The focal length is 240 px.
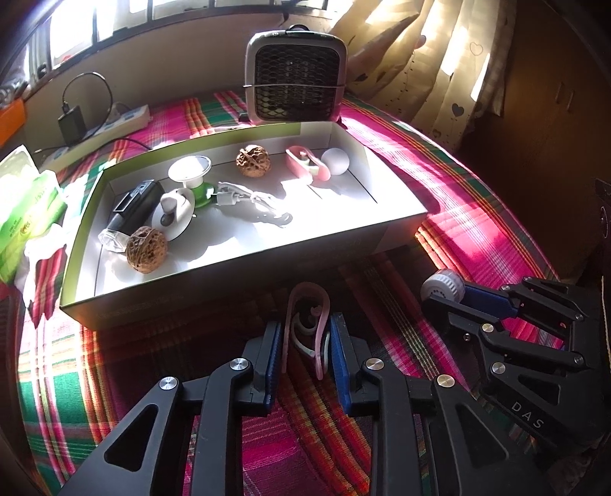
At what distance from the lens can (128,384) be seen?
0.303 feet

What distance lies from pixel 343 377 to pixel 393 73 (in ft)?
2.153

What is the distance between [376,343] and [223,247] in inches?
4.49

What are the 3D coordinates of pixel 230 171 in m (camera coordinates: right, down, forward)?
(-0.069, -0.082, 0.200)

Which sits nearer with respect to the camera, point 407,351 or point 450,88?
point 407,351

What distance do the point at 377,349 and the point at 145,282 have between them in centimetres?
12.7

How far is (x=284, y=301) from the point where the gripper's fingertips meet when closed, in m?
0.017

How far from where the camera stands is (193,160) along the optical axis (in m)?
0.158

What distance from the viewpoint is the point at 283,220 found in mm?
170

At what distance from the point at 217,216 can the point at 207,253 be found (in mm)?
36

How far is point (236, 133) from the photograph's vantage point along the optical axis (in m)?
0.188

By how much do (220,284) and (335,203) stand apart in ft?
0.376

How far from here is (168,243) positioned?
0.148 meters

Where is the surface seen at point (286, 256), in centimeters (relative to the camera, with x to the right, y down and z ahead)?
(-0.9, -0.2, 11.9)

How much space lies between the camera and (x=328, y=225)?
0.172 m

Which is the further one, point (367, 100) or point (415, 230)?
point (367, 100)

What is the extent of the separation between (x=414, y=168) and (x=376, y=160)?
107 millimetres

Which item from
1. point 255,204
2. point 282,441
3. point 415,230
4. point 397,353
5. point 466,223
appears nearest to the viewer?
point 282,441

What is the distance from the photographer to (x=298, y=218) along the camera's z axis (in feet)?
0.566

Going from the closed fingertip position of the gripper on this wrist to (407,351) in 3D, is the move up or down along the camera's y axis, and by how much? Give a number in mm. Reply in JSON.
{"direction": "down", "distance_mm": 20}

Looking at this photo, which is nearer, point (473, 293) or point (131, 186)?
point (473, 293)

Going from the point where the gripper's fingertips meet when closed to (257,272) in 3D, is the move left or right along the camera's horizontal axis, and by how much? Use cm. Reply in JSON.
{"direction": "left", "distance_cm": 2.4}

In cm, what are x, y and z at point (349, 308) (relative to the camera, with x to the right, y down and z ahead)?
(2.6, 2.9, 13.7)

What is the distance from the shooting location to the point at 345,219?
0.178 metres

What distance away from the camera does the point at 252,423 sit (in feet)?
0.310

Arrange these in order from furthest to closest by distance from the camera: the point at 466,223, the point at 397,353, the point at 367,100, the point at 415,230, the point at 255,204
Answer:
1. the point at 367,100
2. the point at 466,223
3. the point at 255,204
4. the point at 415,230
5. the point at 397,353

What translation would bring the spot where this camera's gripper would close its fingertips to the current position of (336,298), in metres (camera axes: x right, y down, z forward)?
(0.019, -0.011, 0.010)
